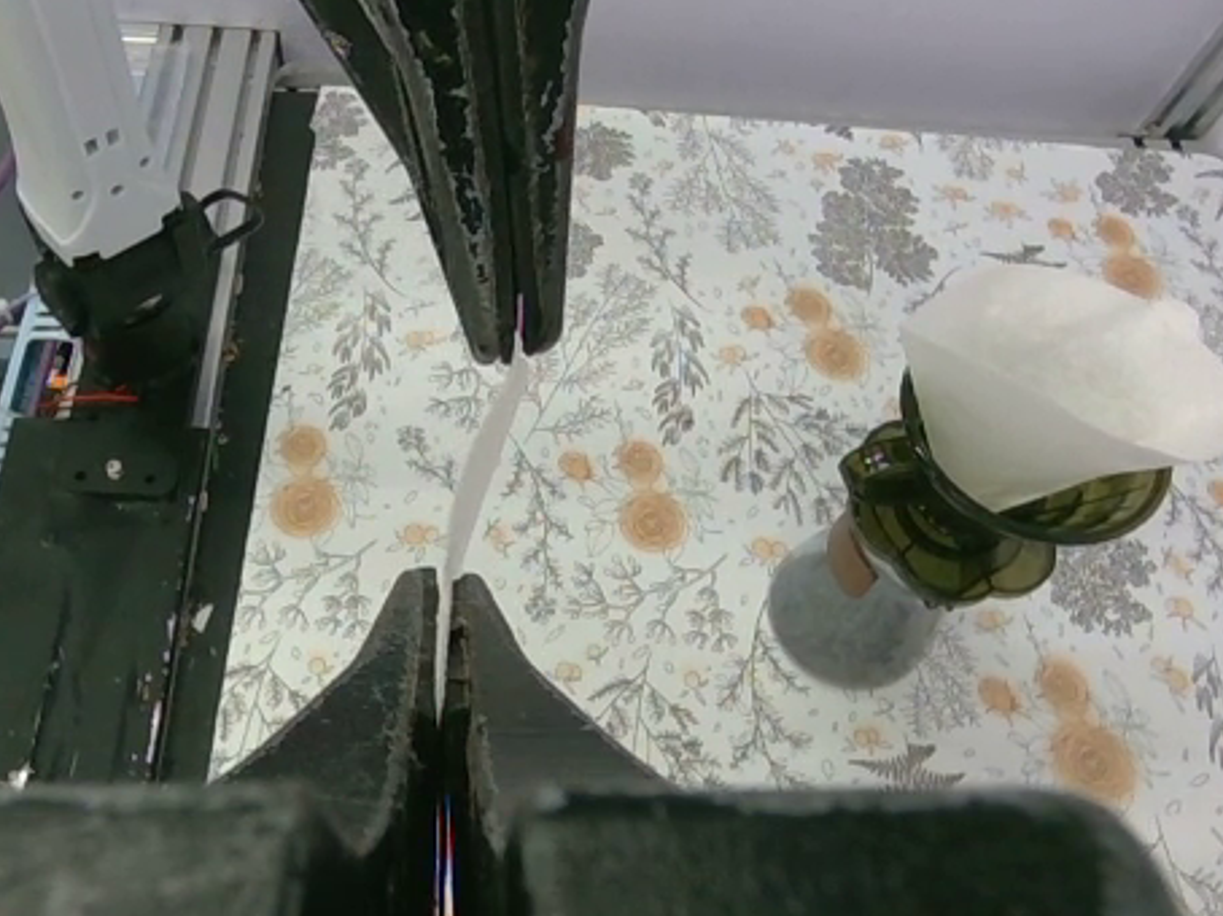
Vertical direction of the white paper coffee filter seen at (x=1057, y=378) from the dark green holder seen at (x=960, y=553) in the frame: up
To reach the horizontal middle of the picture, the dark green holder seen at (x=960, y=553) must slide left.
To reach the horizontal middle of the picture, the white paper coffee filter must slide left.
